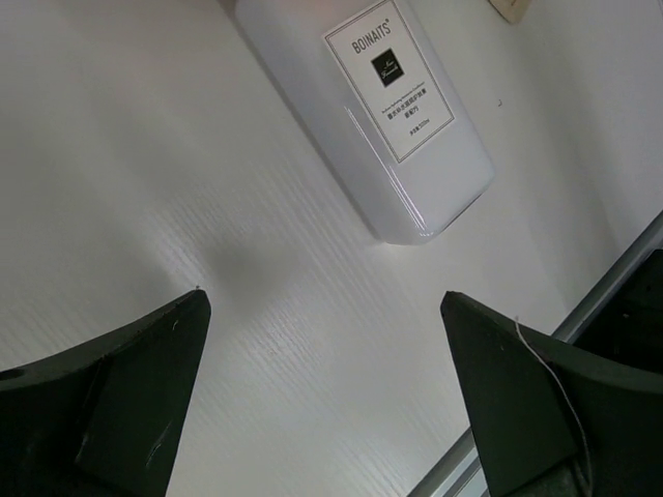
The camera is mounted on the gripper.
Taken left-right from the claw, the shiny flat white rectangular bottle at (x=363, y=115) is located 1.7cm right.
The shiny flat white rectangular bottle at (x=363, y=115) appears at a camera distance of 20.7cm.
